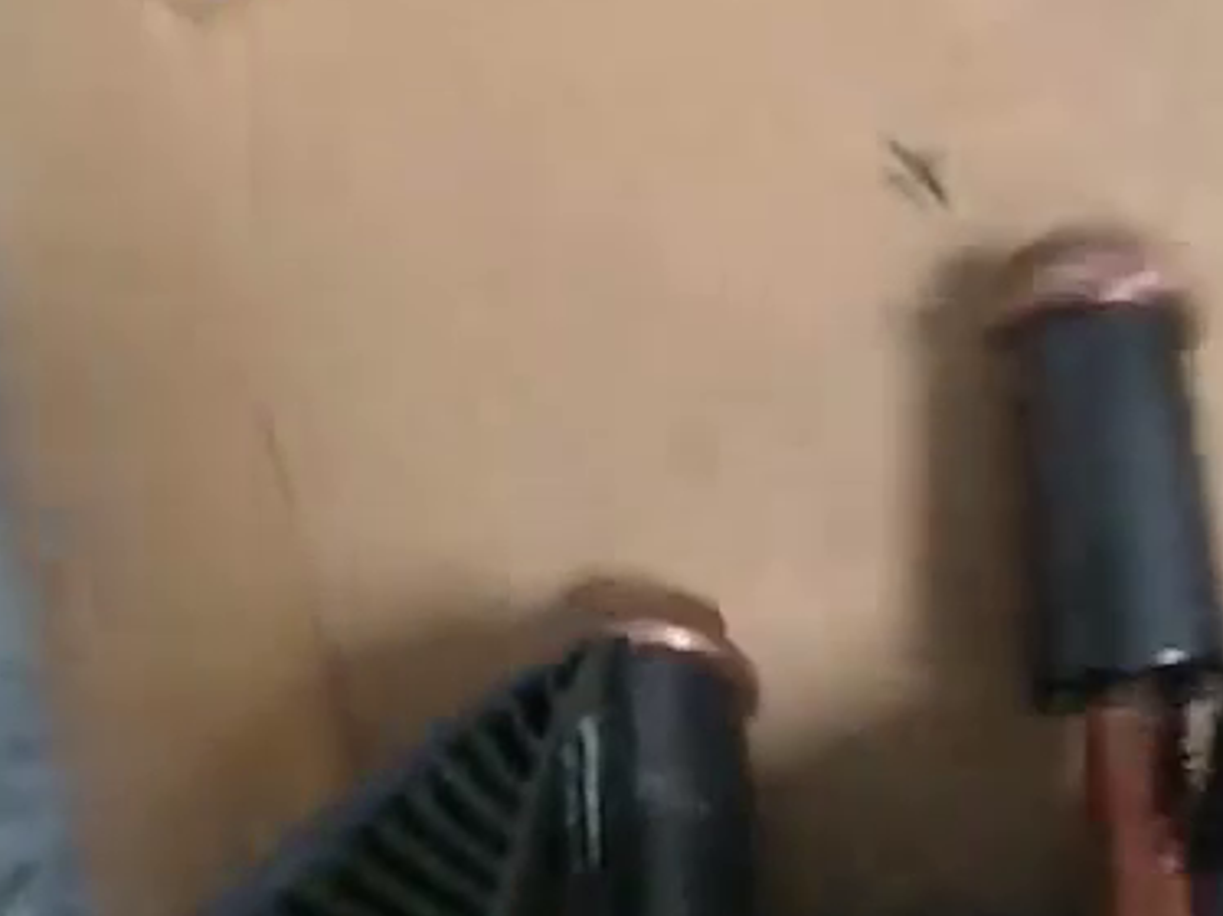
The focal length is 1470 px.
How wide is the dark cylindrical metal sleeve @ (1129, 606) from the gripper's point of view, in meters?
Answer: Looks like 0.016 m.
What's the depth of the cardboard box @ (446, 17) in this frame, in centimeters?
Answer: Maybe 18.2 cm.
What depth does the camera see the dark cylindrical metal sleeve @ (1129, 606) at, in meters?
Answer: Somewhere near 0.132 m.
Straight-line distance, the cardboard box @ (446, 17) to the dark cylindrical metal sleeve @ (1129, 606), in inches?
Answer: That's roughly 4.3 in.
